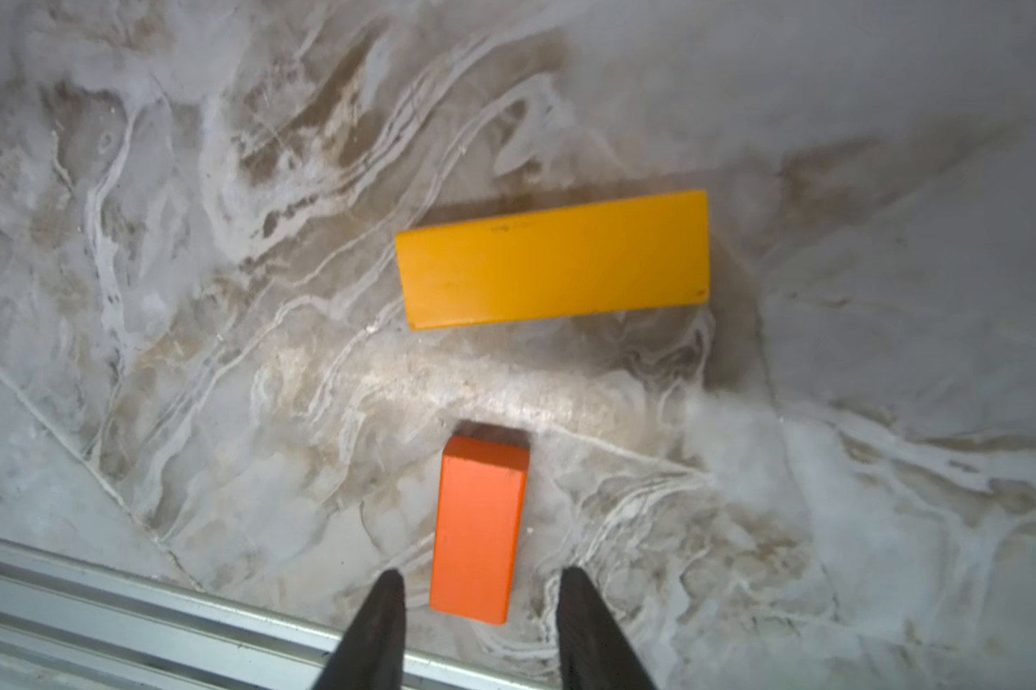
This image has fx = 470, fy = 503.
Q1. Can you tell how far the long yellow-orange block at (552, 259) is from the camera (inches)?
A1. 5.4 in

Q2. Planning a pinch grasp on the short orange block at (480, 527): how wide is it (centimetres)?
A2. 2.9 cm

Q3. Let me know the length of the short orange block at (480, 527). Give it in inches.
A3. 2.4 in

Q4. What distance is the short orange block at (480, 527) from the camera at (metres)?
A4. 0.162 m

